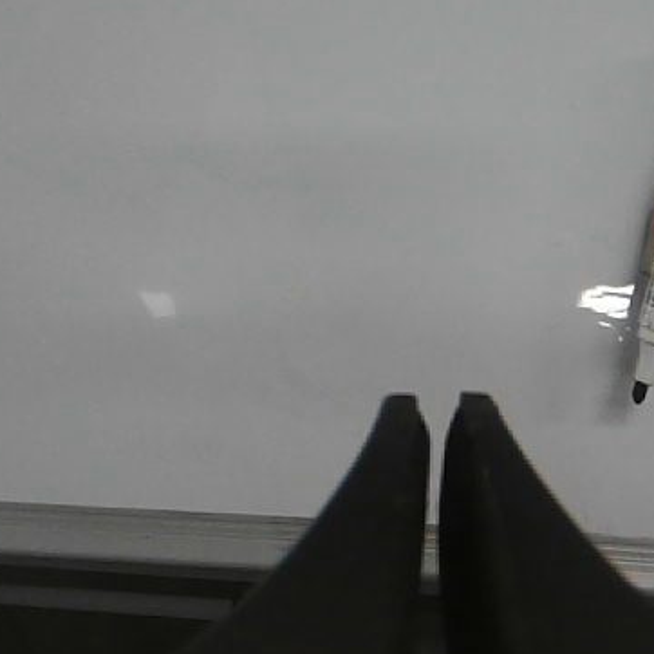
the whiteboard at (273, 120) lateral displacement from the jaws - 6 centimeters to the left
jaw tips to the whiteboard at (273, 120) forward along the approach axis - 23 centimeters
